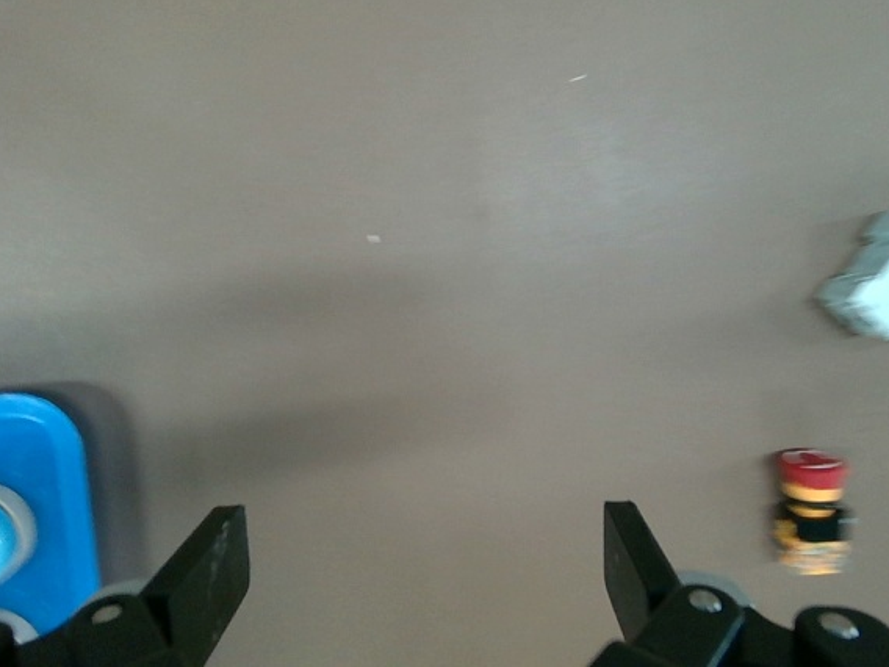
Measured from the fingertips, the red-topped button near (811, 508) is 346 millimetres away.
